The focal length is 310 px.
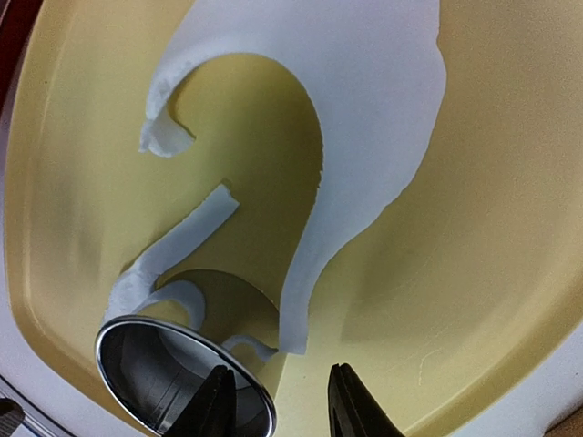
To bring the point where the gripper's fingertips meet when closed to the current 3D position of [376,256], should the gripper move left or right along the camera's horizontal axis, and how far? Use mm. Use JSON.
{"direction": "right", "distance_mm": 26}

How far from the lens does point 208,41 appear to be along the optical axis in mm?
74

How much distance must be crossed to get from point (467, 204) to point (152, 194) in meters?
0.099

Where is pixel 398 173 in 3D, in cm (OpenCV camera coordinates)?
(3.1, -1.3, 8.1)

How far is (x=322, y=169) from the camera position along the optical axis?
8.0 cm

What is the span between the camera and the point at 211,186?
0.094 meters

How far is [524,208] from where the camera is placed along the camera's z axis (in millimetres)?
79

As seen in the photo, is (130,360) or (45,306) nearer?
(130,360)

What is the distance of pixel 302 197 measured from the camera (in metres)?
0.090

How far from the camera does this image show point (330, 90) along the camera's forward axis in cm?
7.6

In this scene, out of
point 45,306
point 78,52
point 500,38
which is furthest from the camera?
point 45,306

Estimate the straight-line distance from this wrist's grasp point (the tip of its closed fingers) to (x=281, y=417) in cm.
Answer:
5.4

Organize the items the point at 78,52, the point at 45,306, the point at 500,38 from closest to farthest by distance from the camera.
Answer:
the point at 500,38 → the point at 78,52 → the point at 45,306

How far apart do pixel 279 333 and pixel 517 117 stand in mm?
102

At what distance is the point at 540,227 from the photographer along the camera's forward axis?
0.260 ft

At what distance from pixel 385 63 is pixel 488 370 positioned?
12.2cm

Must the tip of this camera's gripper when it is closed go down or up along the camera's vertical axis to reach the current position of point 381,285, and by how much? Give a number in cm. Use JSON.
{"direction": "up", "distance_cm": 3.0}

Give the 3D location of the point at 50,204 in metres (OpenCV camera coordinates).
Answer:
(-0.101, -0.006, 0.109)

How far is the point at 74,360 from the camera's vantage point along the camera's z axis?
0.147 metres

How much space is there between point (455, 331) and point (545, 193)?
5.7 cm

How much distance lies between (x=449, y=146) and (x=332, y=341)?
76mm

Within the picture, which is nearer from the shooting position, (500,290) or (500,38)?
(500,38)

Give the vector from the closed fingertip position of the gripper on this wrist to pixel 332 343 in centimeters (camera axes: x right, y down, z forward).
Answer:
(1.5, -0.6, 1.3)

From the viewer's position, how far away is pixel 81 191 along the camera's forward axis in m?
0.103

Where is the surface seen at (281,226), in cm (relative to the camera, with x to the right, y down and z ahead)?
(-0.1, 0.2, 9.4)

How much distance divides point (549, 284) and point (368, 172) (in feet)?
0.272
